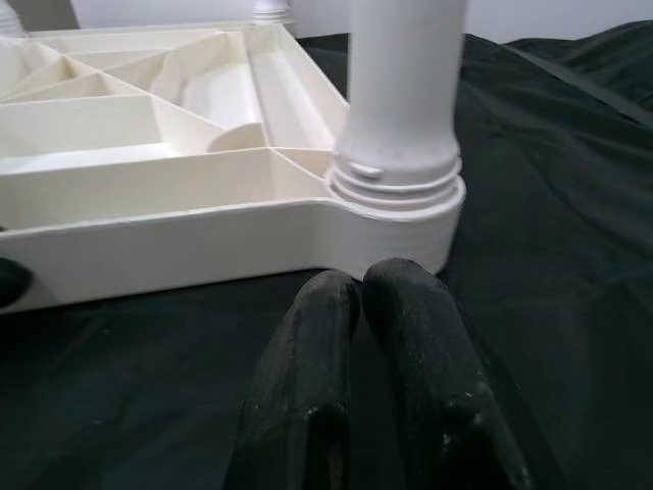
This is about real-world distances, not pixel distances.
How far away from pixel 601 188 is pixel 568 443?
166 millimetres

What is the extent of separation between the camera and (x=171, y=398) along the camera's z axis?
4.92 inches

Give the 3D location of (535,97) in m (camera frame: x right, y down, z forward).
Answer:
(0.175, -0.119, 0.343)

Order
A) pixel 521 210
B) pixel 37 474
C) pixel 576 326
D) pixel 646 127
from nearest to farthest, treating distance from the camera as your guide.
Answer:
1. pixel 37 474
2. pixel 576 326
3. pixel 521 210
4. pixel 646 127

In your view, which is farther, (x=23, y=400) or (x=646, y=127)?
(x=646, y=127)

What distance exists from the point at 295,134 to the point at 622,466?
237mm

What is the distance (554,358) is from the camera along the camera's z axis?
0.135m

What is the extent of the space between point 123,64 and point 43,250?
249 mm

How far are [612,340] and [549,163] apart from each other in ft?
0.461

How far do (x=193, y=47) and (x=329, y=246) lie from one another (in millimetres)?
332

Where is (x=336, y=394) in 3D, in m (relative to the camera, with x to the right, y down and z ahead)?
(0.001, 0.021, 0.057)

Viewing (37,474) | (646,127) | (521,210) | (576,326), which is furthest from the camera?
(646,127)

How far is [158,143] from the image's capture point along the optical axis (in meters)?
0.272

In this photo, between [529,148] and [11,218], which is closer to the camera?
[11,218]

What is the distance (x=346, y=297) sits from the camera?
82mm

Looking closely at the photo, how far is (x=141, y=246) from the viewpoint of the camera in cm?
14.8

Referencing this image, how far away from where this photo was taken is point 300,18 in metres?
0.512

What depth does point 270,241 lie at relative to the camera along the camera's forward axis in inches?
6.03

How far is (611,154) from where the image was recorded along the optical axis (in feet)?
0.858

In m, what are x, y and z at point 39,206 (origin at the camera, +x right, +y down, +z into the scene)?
(-0.126, -0.015, 0.181)

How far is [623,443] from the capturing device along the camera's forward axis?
0.369ft

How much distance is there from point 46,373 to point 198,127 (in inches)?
5.75
